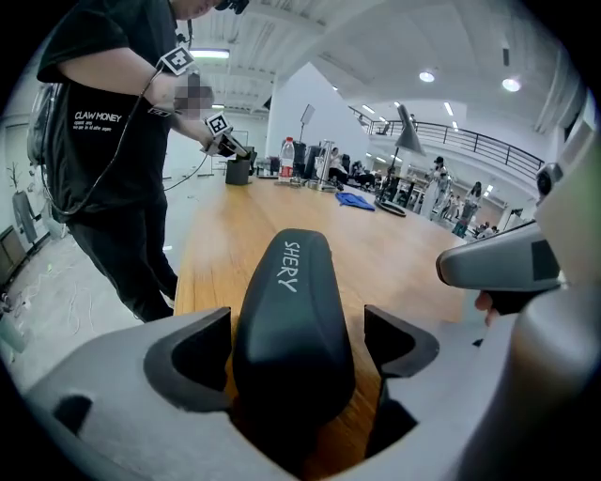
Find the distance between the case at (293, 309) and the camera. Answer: Approx. 8.8 cm.
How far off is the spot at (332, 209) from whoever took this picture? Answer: Approx. 42.7 cm.
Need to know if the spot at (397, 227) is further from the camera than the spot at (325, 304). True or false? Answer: True.
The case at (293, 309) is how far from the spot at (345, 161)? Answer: Approx. 466.6 cm.
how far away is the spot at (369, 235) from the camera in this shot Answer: Approx. 30.2 cm.
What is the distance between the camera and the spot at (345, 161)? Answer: Approx. 384.0 cm.
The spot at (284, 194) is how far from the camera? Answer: Approx. 49.1 cm.
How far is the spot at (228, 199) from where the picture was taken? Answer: Approx. 37.0 cm.
